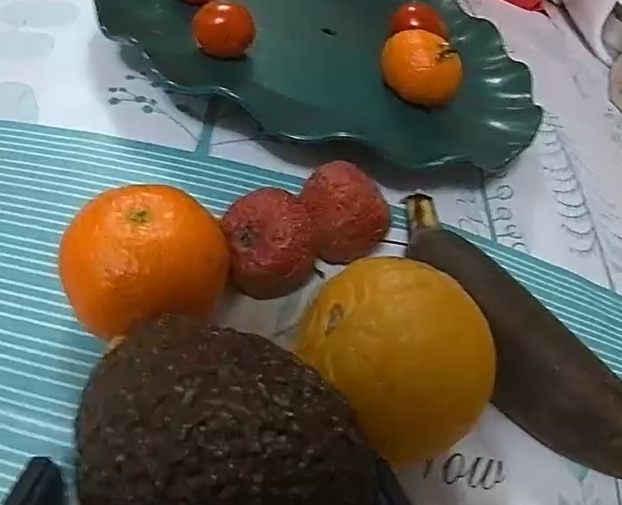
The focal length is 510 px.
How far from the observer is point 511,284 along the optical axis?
16.1 cm

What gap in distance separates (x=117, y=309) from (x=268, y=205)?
5.5 centimetres

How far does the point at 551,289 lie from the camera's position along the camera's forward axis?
211 millimetres

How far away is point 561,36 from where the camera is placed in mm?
453

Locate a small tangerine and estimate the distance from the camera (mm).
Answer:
(420, 67), 225 mm

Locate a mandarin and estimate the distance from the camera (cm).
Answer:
(140, 255), 11.7 cm

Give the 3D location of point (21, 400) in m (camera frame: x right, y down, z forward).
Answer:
(-0.078, 0.039, 0.118)

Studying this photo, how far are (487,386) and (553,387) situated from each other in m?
0.040

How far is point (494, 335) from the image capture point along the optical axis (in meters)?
0.150

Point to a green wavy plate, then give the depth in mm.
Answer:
(310, 105), 220 mm

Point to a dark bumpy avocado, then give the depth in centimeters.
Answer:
[223,480], 7.1 centimeters

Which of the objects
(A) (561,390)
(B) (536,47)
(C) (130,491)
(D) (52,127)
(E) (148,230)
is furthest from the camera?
(B) (536,47)

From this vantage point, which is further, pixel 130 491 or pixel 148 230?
pixel 148 230

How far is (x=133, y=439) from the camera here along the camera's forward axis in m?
0.073

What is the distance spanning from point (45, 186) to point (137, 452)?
12.4 cm

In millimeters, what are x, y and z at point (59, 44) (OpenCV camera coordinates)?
(-114, -106, 212)

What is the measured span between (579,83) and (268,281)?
1.248 ft

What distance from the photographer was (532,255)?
0.220m

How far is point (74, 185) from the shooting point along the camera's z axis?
16.5 cm

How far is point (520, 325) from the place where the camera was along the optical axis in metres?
0.150

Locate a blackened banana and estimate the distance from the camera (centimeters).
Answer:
(544, 372), 14.5 centimeters

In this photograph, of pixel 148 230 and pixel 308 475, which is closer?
pixel 308 475
